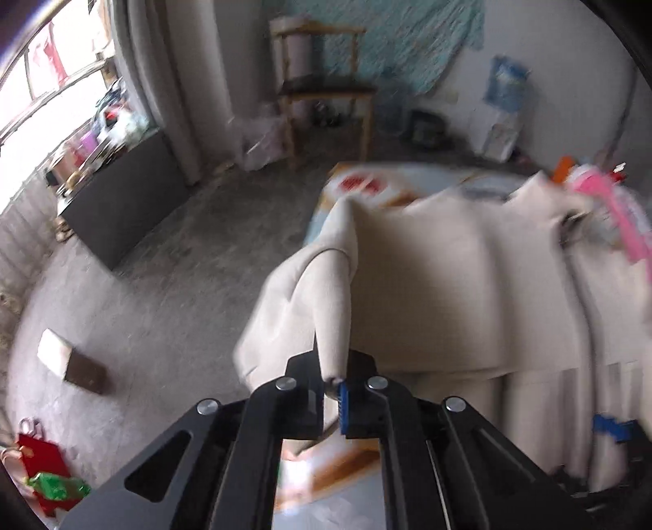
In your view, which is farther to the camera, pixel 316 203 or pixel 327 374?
pixel 316 203

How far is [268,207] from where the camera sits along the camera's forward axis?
1.013 m

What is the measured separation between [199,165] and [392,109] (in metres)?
1.194

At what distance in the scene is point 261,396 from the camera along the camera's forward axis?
0.076 metres

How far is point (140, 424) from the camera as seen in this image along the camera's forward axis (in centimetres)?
52.6

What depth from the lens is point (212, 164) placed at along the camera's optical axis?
4.046 feet

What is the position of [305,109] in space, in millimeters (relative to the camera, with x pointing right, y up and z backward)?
(-127, 1023, -1310)

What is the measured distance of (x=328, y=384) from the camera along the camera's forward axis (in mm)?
89

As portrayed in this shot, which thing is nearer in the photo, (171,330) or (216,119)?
(171,330)

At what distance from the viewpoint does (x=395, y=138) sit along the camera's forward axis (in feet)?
4.457

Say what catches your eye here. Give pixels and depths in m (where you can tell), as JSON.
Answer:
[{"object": "sleeve", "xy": [330, 293]}, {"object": "tabletop", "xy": [391, 179], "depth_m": 0.337}]

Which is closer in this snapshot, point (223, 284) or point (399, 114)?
point (223, 284)

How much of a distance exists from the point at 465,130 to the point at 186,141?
179.0cm

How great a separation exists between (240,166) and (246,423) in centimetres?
137.6

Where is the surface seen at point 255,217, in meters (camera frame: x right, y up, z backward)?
(-0.287, 0.234, -0.981)

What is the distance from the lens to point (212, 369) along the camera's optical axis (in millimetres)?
646

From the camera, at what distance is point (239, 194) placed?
3.511 ft

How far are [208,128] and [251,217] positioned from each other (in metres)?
0.726
